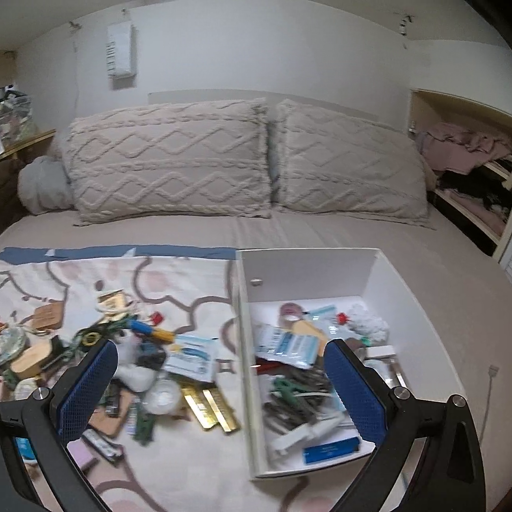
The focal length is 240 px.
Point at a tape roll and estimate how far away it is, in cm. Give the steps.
Position in the image: (290, 312)
Edge pixels: (278, 315), (302, 317)
Apparent size = sqrt((302 - 278)^2 + (317 - 315)^2) = 24 px
True size ≈ 3.9 cm
Depth = focal length * true size / apparent size = 240 * 3.9 / 24 = 39.0 cm
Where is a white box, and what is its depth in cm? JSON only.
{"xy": [312, 278], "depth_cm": 40.9}
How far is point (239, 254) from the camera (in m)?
0.36
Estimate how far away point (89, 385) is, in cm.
7.6
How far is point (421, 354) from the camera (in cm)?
24.5
